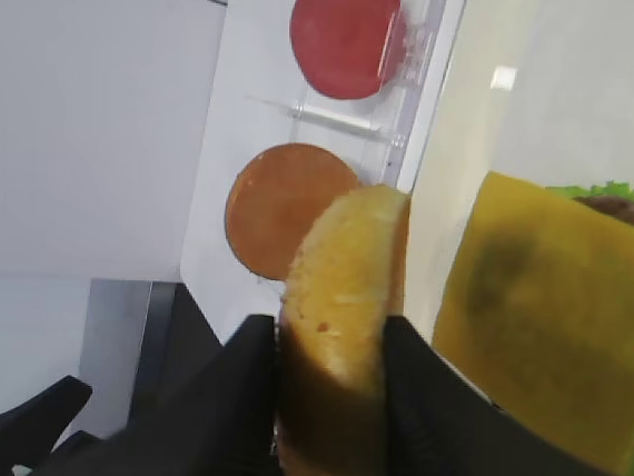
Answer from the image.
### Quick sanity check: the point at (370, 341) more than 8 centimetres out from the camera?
yes

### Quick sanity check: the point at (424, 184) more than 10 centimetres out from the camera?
yes

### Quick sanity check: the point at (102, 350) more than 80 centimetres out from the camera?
yes

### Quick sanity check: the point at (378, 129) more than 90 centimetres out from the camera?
no

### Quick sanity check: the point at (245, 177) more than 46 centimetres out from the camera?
no

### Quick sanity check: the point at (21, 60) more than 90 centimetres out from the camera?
no

